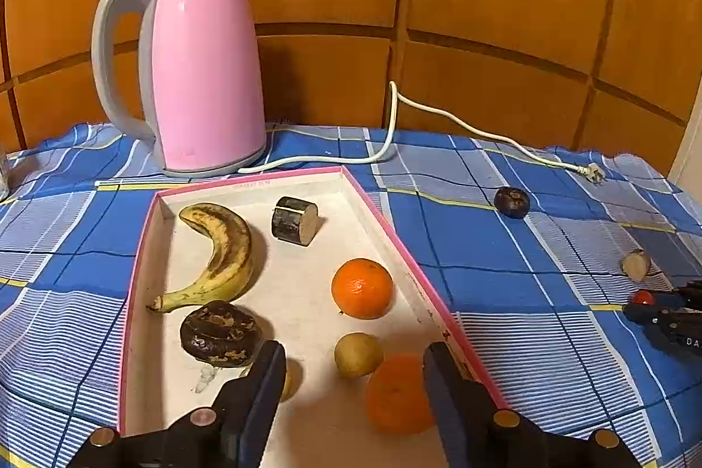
**Report the depth value at the pink kettle @ x=200, y=87. Report lengths in centimeters. Roughly is fine. Reply in plain English.**
Depth: 31 cm.

**I need the width of the small yellow-green fruit @ x=357, y=354. Report lengths in centimeters. Roughly is fine. Reply in plain English.**
Best guess: 3 cm.

**Who's closer to the camera, the dark brown fruit @ x=219, y=333 or the banana @ x=229, y=268? Reply in plain English.**
It looks like the dark brown fruit is nearer.

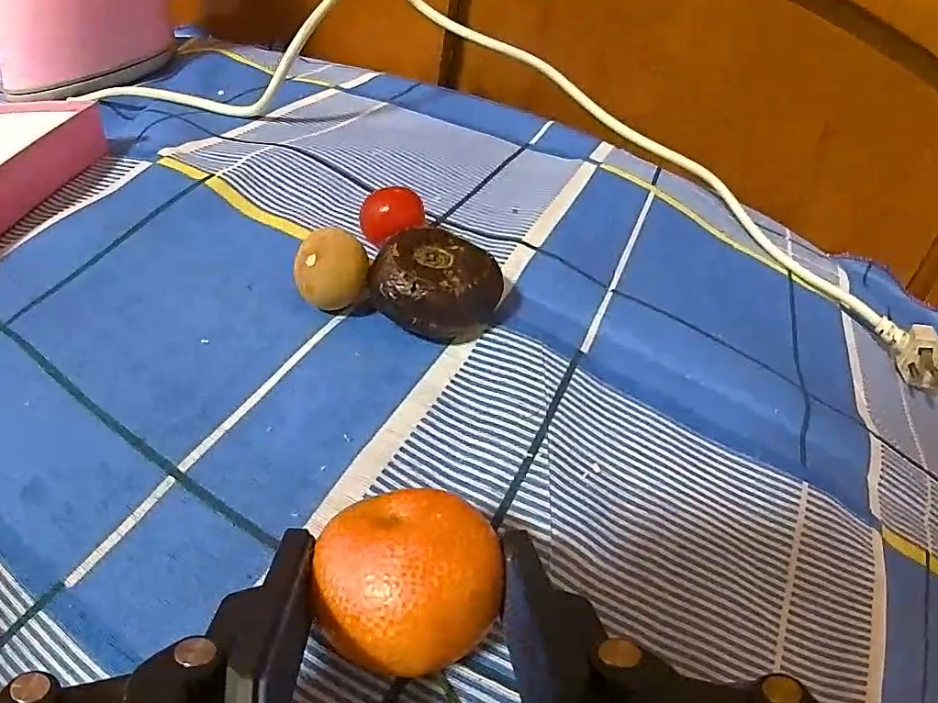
**Report the depth value at the tangerine @ x=409, y=567. Report lengths in centimeters. Roughly is fine. Reply in plain English.**
Depth: 10 cm.

**I need the width of the tangerine @ x=409, y=567. Report lengths in centimeters. Roughly is fine. Reply in plain English.**
Best guess: 4 cm.

**Who's closer to the camera, the red tomato @ x=395, y=207 or the dark fruit @ x=441, y=286? Reply in plain English.**
It looks like the dark fruit is nearer.

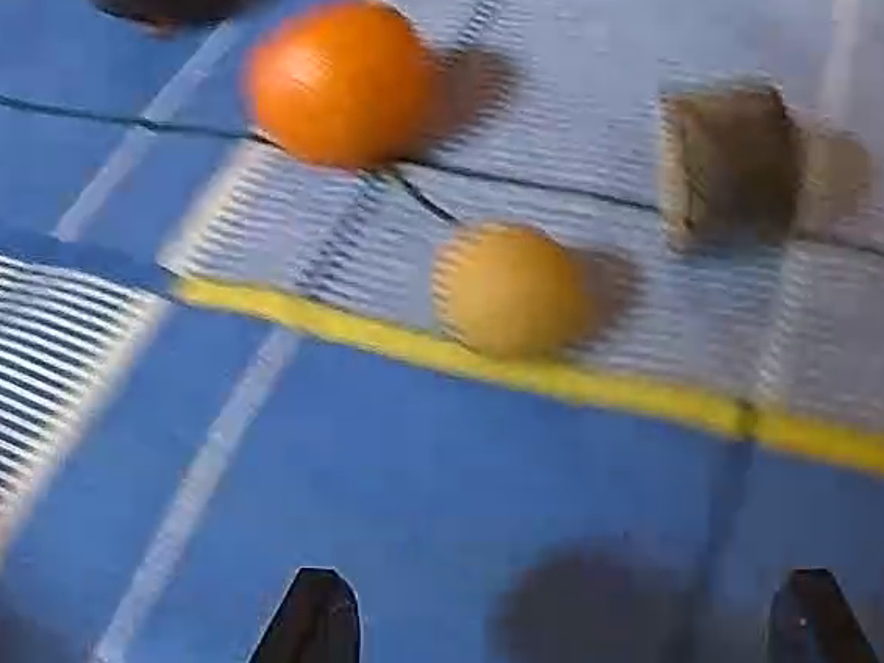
**Report the depth value at the orange @ x=344, y=77. Report lengths in centimeters. Roughly is fine. Reply in plain English.**
Depth: 19 cm.

**I need the width of the orange @ x=344, y=77. Report lengths in centimeters. Roughly is fine. Reply in plain English.**
Best guess: 4 cm.

